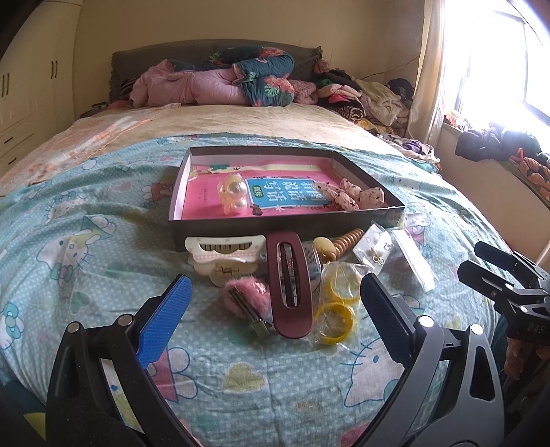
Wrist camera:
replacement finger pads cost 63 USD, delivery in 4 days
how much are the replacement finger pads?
The replacement finger pads cost 63 USD.
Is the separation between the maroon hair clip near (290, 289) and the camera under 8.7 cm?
No
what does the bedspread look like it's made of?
It looks like it's made of woven fabric, probably cotton.
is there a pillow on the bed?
Yes, there is.
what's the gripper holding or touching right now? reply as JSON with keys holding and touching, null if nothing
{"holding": null, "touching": null}
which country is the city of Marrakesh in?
Marrakesh is in Morocco.
